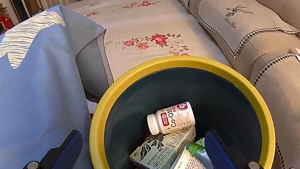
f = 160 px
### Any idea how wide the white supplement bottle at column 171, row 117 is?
44 mm

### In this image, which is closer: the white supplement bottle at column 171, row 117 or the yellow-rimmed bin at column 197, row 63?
the yellow-rimmed bin

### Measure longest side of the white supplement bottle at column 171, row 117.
83 mm

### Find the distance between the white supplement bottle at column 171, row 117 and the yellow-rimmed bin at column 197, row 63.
102 mm

